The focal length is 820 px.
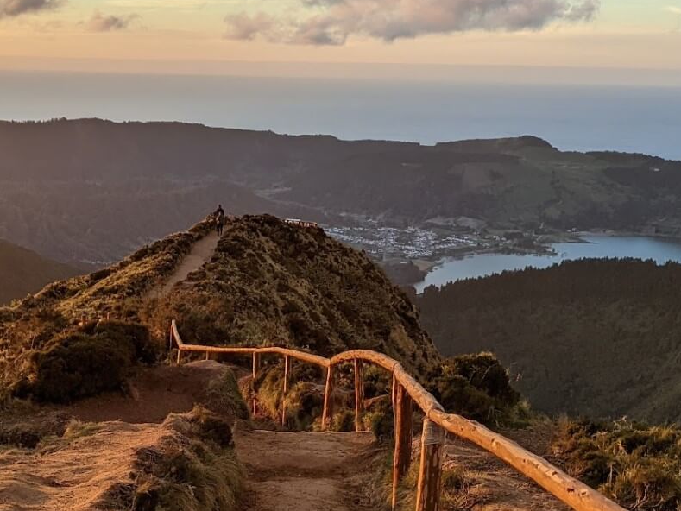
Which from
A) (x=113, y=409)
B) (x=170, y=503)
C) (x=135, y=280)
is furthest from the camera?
(x=135, y=280)

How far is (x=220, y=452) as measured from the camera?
1143 centimetres

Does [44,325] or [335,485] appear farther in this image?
[44,325]

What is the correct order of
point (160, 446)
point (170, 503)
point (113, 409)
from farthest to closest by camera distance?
1. point (113, 409)
2. point (160, 446)
3. point (170, 503)

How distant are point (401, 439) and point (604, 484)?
2206 millimetres

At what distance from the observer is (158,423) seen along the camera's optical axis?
582 inches

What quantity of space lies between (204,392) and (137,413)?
157 cm

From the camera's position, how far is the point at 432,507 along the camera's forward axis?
7289 millimetres

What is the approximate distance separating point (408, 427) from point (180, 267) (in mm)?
29331

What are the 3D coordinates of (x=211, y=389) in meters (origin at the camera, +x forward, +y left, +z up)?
(17.04, 2.74, -2.85)

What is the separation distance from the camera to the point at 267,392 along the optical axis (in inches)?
721

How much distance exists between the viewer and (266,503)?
1044 centimetres

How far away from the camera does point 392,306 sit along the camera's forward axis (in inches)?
1682

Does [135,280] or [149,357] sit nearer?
[149,357]

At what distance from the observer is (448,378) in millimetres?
15221

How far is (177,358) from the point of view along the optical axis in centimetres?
2233

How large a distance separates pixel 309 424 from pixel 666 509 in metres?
8.88

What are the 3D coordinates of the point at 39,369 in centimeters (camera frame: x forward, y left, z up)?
(1649, 629, -241)

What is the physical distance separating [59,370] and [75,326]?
3816 millimetres

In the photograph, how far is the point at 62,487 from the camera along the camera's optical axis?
31.2 feet

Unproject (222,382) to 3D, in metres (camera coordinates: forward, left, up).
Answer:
(17.38, 2.58, -2.76)

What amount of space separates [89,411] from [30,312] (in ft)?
51.9
